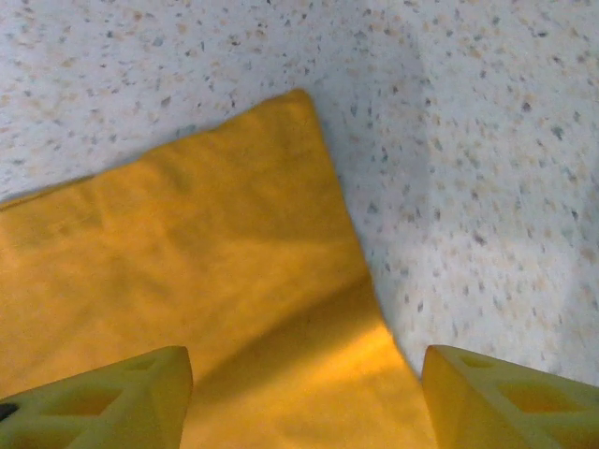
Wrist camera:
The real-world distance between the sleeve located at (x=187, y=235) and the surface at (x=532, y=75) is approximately 0.136 m.
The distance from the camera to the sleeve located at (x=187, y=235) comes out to 0.135 m.
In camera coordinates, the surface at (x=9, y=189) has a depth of 0.137 m.
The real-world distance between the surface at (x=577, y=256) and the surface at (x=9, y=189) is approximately 0.212 m.
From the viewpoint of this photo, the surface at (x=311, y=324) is 0.135 m away.
